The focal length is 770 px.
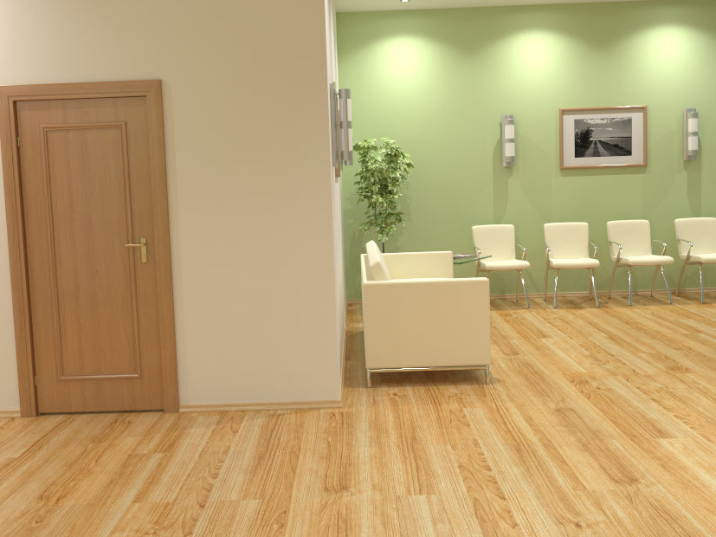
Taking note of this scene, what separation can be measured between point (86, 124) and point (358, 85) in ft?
14.8

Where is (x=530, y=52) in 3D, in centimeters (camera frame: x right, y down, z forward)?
(196, -246, 872)

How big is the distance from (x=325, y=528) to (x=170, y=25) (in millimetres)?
3135

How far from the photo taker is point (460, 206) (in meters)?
8.92

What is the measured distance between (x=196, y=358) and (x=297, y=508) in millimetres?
1727

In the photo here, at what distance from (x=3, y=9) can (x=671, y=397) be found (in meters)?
4.86

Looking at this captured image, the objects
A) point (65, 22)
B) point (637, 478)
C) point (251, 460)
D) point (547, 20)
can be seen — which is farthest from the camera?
point (547, 20)

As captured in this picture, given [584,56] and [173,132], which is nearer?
[173,132]

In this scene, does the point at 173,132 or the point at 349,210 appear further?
the point at 349,210

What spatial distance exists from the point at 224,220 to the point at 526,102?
5089mm

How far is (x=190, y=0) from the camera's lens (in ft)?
15.3

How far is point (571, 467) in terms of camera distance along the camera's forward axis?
3.86 metres

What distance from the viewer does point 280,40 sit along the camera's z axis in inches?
185

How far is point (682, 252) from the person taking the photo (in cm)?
871

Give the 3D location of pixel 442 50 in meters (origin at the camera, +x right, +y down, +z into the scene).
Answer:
(0.97, -2.48, 8.71)

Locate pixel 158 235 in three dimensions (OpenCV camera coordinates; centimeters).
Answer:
(-126, -21, 482)

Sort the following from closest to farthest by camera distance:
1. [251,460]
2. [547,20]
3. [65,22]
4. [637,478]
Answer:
[637,478]
[251,460]
[65,22]
[547,20]

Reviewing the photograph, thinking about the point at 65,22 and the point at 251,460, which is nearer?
the point at 251,460

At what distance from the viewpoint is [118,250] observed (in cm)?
486

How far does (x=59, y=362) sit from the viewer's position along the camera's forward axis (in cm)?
493

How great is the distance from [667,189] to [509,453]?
232 inches

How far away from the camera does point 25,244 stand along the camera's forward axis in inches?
191

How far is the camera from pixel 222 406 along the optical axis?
4963 millimetres
